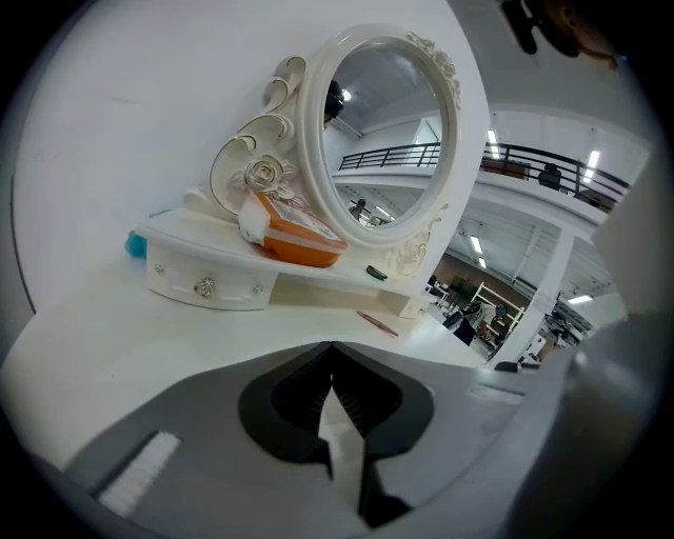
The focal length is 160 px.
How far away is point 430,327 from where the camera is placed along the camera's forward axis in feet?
1.606

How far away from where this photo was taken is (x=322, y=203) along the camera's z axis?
0.973 feet

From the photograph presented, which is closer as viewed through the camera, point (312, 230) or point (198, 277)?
point (198, 277)

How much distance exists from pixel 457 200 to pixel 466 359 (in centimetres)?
64.4

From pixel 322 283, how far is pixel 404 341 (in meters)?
0.246

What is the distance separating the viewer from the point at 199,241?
139mm

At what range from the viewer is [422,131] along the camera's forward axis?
291.6cm

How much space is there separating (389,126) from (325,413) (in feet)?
19.459

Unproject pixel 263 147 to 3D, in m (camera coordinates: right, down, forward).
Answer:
(-0.112, -0.198, 0.212)

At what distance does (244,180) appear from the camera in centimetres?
21.4

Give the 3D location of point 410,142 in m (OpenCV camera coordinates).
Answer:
(1.989, -3.217, 3.184)

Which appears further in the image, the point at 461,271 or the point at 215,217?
the point at 461,271

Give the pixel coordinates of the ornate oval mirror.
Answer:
(384, 137)

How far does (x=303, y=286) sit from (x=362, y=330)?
0.161 m

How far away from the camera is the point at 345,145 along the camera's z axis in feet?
15.532

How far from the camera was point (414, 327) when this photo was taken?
17.04 inches

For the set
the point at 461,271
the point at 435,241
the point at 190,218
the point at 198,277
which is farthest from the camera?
the point at 461,271

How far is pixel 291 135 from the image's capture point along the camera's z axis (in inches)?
8.56
